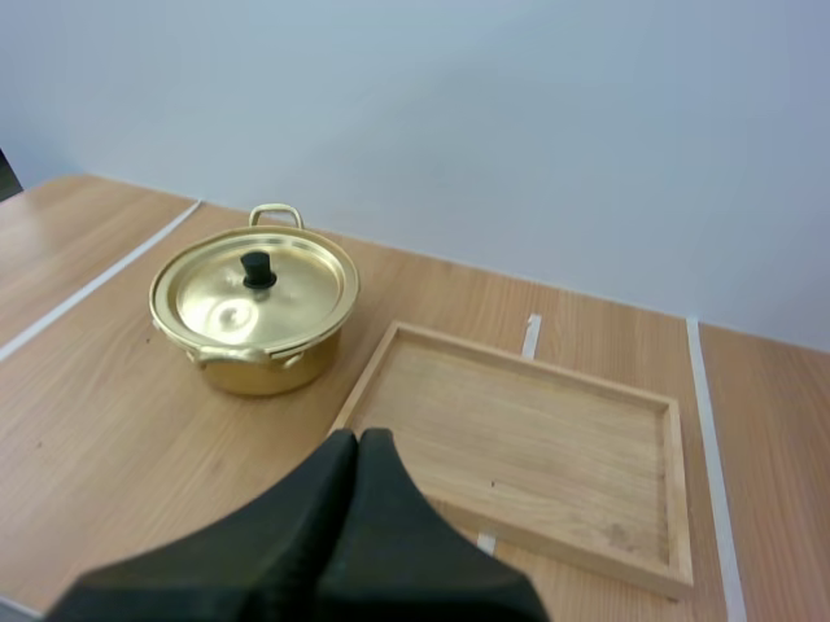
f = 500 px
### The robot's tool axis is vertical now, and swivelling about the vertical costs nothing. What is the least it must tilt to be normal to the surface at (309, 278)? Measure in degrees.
11°.

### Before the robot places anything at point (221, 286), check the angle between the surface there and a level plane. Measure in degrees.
10°.

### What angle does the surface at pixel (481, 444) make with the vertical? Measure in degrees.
90°.

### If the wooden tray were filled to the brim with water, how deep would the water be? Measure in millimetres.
15 mm.

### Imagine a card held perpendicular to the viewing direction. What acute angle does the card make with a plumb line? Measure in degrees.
41°.

